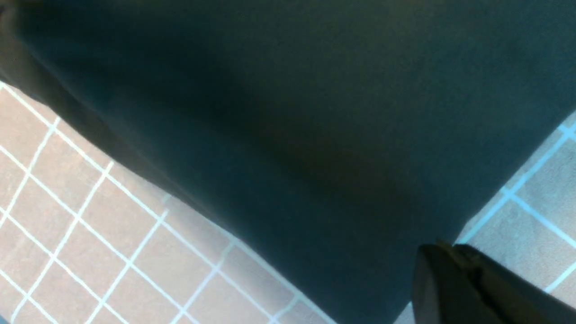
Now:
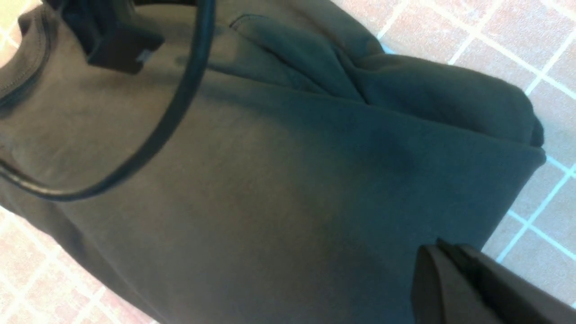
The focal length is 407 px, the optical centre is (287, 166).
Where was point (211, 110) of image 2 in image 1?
out of view
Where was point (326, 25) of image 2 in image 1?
out of view
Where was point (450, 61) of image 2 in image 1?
out of view
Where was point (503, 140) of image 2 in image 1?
out of view
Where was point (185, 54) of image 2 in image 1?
out of view
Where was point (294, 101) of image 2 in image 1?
out of view
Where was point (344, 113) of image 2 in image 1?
out of view
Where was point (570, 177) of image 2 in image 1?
out of view
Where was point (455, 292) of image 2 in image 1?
on the gripper
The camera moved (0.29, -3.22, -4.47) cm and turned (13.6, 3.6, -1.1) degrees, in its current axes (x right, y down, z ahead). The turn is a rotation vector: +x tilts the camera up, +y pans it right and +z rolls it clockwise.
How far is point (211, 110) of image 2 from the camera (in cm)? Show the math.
Same point in image 1: out of view, so can't triangulate
Depth ~ 26.0 cm
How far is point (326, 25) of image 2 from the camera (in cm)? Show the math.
Same point in image 1: out of view, so can't triangulate
Depth ~ 25.9 cm
